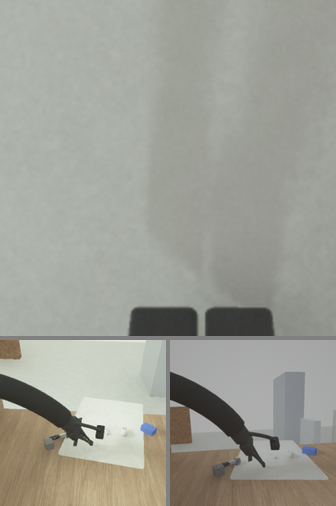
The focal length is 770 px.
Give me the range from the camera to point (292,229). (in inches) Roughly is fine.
4 inches

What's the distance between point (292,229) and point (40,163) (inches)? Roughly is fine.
2 inches

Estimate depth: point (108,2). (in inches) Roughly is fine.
5 inches

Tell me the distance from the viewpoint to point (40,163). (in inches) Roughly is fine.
5 inches

